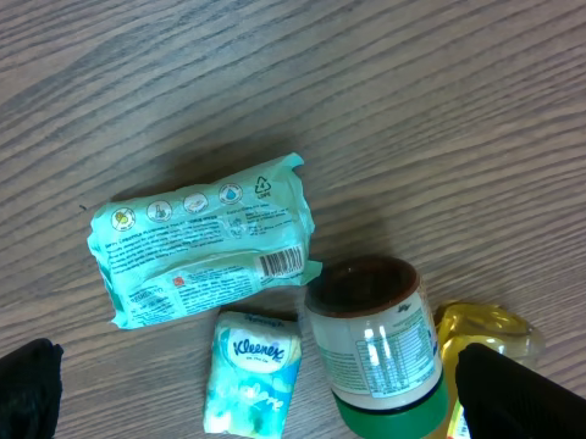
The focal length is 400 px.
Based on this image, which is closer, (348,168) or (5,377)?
(5,377)

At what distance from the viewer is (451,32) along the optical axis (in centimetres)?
22.8

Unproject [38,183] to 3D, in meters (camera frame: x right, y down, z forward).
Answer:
(-0.145, -0.021, 0.216)

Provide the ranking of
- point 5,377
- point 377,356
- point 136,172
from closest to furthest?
point 5,377 → point 377,356 → point 136,172

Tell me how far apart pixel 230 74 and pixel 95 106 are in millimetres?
76

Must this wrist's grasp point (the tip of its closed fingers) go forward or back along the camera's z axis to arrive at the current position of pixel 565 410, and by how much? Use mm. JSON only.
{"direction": "back", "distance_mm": 28}

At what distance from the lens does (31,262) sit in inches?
8.91

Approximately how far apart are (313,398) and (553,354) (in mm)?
179

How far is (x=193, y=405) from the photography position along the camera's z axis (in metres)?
0.267

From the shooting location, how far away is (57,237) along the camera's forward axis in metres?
0.225

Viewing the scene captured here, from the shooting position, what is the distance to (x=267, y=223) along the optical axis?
21.9cm

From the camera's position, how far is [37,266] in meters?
0.227

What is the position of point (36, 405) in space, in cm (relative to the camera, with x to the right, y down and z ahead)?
(-5.5, 4.0, 8.2)

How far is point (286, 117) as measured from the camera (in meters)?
0.227

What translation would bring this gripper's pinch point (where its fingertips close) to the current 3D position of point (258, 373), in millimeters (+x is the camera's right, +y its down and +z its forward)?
(-15, 57, 139)

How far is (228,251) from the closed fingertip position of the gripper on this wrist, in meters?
0.128

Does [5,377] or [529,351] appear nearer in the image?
[5,377]

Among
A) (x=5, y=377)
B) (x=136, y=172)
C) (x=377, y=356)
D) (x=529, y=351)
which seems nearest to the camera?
(x=5, y=377)

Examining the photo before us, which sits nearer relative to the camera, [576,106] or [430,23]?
[430,23]

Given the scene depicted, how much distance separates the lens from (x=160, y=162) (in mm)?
223

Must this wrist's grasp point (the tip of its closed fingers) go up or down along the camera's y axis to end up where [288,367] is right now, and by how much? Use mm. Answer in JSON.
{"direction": "down", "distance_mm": 54}

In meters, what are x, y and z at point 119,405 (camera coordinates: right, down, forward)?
(-0.117, 0.126, 0.259)

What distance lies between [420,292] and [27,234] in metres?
0.223

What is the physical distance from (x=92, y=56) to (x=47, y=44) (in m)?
0.023

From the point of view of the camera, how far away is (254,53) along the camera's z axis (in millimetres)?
215

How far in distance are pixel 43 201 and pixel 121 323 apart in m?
0.084

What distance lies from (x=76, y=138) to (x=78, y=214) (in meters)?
0.044
